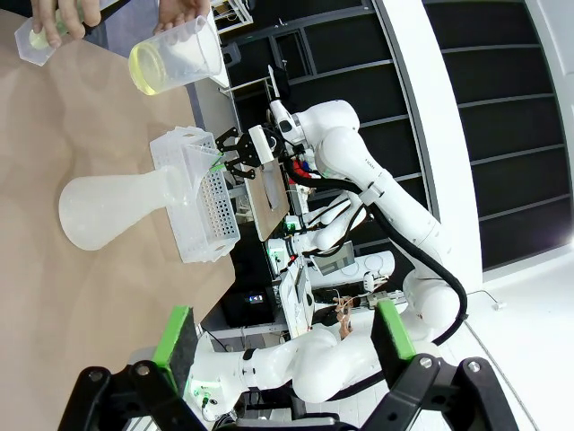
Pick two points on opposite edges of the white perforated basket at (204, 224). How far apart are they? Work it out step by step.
Actual size ≈ 29.0 cm
Edges: (177, 127), (214, 260)
Apparent size = sqrt((214 - 177)^2 + (260 - 127)^2) = 138 px
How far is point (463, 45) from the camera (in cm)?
378.4
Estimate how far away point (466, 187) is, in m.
4.16
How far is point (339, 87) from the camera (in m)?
4.56
